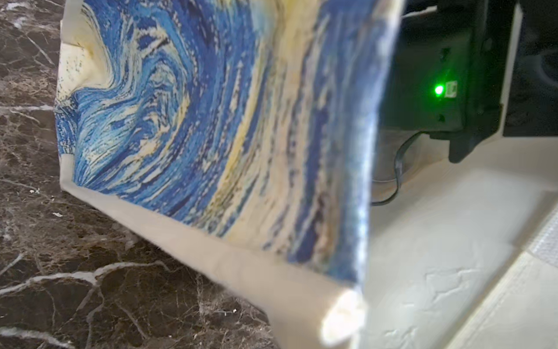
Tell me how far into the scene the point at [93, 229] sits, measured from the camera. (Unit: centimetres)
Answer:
21.9 centimetres
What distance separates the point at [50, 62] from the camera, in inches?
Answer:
11.1 inches
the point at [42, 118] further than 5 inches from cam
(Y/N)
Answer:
Y
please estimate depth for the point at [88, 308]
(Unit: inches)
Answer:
7.5 inches
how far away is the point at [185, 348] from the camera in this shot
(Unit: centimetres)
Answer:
20.9 centimetres
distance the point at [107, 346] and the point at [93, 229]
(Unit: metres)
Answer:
0.088 metres
